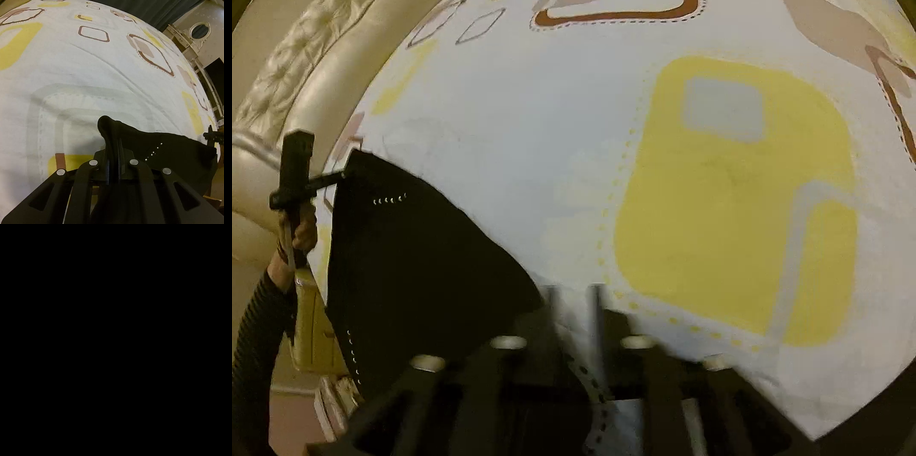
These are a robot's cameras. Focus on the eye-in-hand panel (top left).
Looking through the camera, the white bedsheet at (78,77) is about 0.186 meters away.
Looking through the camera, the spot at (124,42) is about 0.334 meters away.
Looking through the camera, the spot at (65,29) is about 0.236 meters away.
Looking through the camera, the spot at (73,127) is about 0.148 meters away.
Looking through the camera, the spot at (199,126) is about 0.359 meters away.
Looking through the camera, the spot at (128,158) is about 0.083 meters away.
